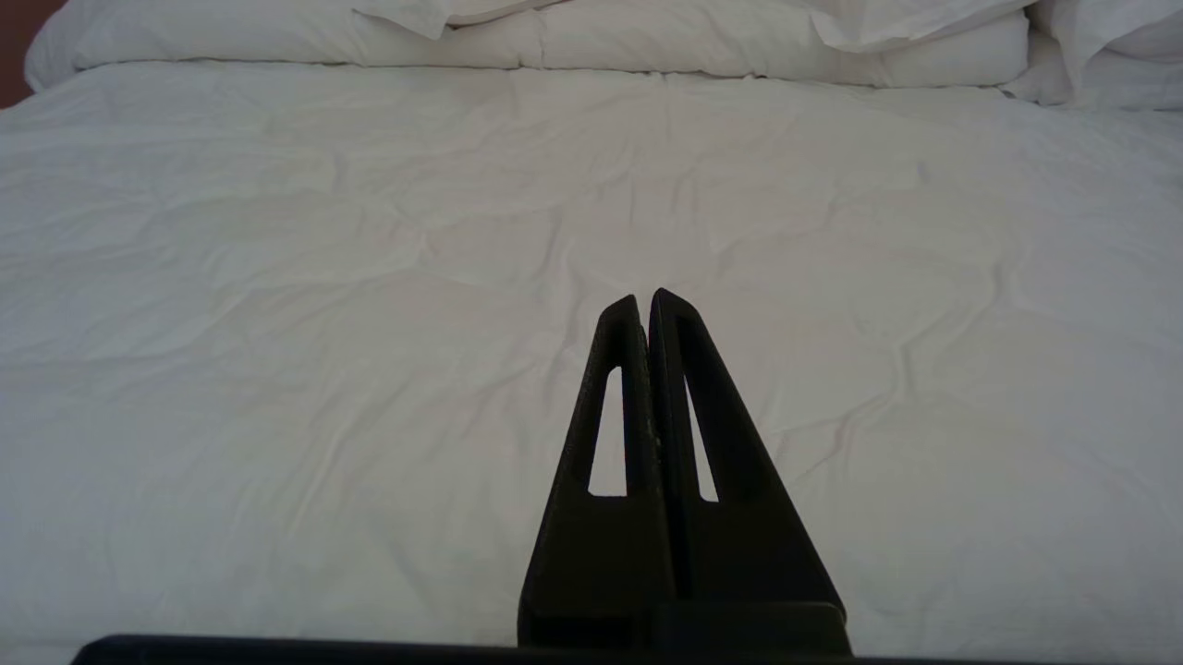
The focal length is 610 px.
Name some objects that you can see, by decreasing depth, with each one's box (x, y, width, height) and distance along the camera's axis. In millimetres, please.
- white pillow: [539, 0, 489, 88]; 1028 mm
- white pillow: [1002, 34, 181, 76]; 984 mm
- white pillow: [70, 0, 471, 70]; 968 mm
- white pillow: [24, 0, 85, 91]; 960 mm
- white bed sheet: [0, 62, 1183, 600]; 491 mm

